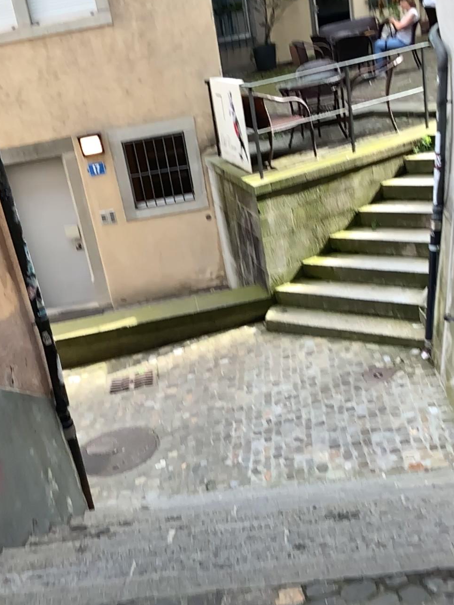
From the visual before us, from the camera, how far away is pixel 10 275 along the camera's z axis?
4.24 meters

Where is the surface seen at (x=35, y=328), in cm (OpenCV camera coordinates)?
(-118, 16, 460)

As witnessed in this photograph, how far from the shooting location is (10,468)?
3.72m

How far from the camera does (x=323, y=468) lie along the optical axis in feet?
14.9

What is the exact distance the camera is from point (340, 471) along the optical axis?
4469 millimetres

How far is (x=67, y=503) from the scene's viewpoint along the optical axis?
4.52m

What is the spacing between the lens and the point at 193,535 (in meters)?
3.04

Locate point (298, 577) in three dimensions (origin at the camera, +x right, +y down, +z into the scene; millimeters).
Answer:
(218, 834, 2244)

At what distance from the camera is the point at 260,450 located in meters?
4.90

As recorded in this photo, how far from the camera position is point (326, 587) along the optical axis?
2.21m

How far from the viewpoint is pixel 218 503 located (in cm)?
367
